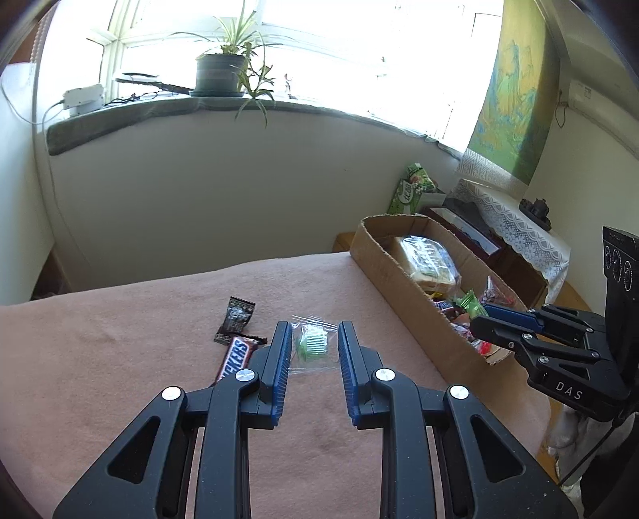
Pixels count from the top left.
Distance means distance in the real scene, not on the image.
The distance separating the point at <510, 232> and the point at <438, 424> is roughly 1184 mm.
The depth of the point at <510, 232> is 856 mm.
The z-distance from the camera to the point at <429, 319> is 235 mm.
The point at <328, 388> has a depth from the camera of 205 mm.
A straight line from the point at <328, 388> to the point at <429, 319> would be 126 mm long.
